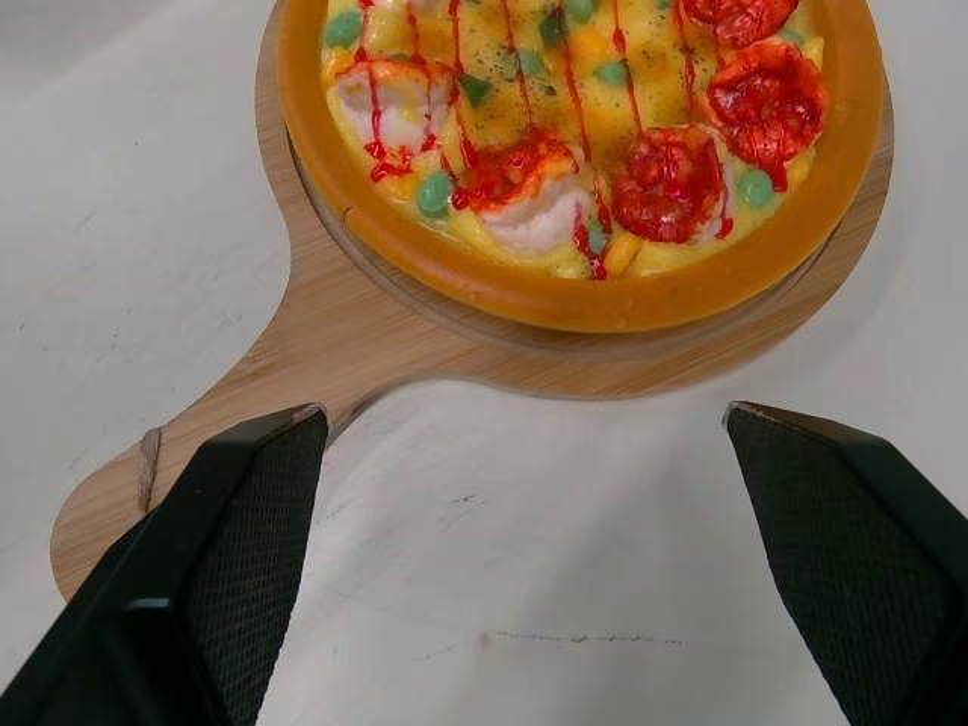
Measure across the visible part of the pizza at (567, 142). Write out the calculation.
Physical size ≈ 12.2 cm
Edges: (342, 142), (815, 142)
Apparent size = 815 − 342 = 473 px
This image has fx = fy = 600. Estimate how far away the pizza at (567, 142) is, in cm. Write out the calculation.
Depth = focal length × physical size ÷ apparent size = 600 × 12.2 ÷ 473 = 15.5 cm
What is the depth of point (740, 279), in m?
0.14
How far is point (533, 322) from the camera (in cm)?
14.0
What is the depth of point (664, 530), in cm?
15.5
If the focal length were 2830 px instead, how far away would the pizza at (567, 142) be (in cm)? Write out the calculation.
Depth = focal length × physical size ÷ apparent size = 2830 × 12.2 ÷ 473 = 73.0 cm
